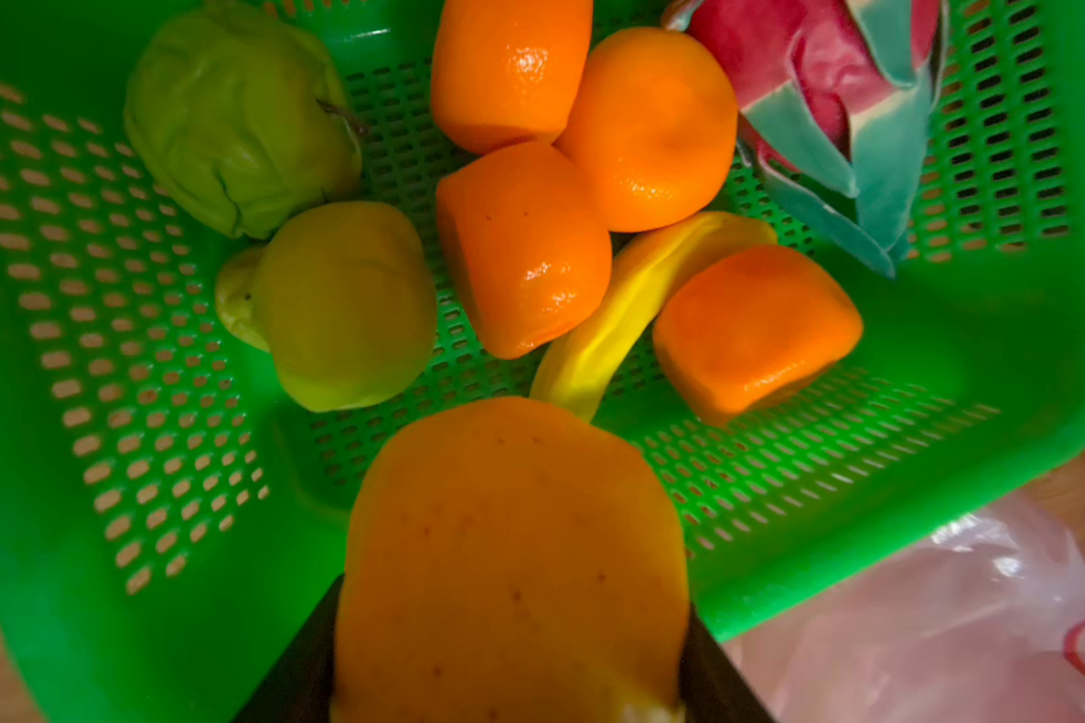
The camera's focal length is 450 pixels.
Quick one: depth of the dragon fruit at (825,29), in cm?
16.0 cm, roughly.
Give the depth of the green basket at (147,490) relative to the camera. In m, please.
About 0.131 m.
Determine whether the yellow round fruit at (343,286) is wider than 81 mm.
no
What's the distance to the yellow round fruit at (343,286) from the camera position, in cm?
It's 13.7 cm away.
